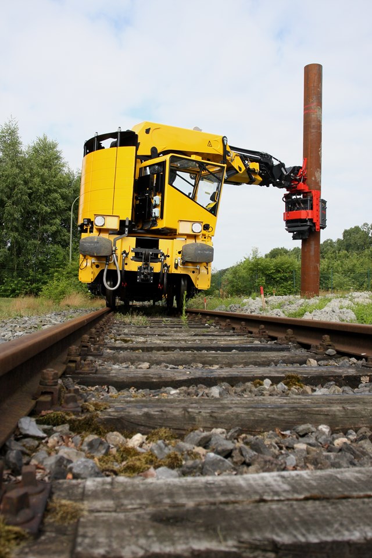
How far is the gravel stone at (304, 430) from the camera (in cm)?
183.0
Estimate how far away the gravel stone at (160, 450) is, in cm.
157.0
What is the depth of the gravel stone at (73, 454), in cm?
146.3
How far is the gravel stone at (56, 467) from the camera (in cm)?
133.4
